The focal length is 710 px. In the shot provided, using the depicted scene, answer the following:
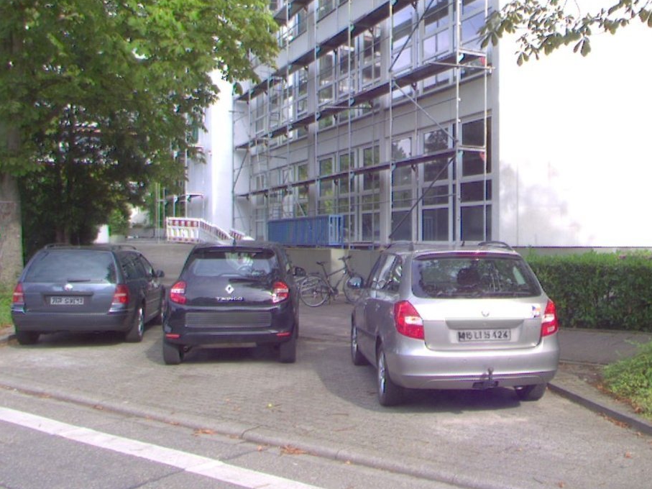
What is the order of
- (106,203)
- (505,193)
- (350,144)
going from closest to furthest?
1. (505,193)
2. (350,144)
3. (106,203)

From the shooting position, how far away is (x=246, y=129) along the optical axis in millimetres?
31799

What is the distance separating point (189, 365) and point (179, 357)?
0.16 m

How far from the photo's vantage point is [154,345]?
434 inches

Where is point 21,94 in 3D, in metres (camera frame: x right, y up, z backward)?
(-5.47, 2.65, -13.91)

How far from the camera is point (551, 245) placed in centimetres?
1541

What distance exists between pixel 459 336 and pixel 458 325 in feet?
0.31

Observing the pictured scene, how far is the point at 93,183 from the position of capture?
2125 centimetres

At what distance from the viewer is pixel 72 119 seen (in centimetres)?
2156

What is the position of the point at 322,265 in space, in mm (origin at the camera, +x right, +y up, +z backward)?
(-52, -564, -20003)

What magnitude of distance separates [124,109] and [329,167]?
7896 millimetres

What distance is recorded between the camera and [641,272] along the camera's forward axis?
10606 millimetres

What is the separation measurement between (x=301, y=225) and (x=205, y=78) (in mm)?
6422

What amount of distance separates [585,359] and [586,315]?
2.62 meters

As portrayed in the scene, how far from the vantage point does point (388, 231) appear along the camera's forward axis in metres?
20.0

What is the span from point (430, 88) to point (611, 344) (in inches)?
404

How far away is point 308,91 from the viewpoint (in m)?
29.1

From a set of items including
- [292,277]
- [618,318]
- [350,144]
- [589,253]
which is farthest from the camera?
[350,144]

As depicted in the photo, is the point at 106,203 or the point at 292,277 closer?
the point at 292,277

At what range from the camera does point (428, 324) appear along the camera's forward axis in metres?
5.99

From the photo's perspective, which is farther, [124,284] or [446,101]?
[446,101]

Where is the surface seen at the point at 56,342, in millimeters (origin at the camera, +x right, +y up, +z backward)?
(-3979, -1410, -11405)

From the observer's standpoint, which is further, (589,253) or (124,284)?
(589,253)
